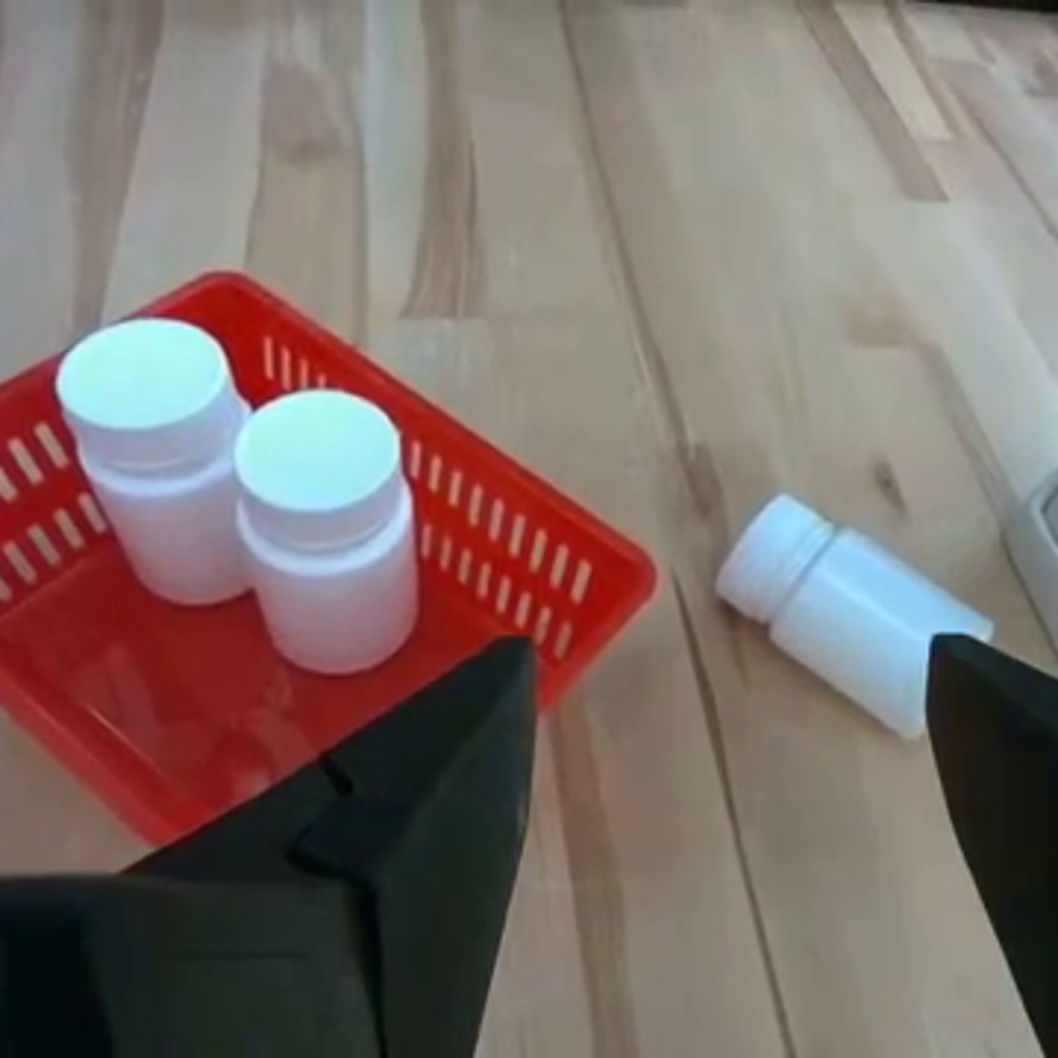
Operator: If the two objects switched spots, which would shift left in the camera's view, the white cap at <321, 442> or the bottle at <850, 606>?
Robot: The bottle
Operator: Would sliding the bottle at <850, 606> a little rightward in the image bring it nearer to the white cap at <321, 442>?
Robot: No
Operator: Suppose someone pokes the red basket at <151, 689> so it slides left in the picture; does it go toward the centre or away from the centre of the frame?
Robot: Away from the centre
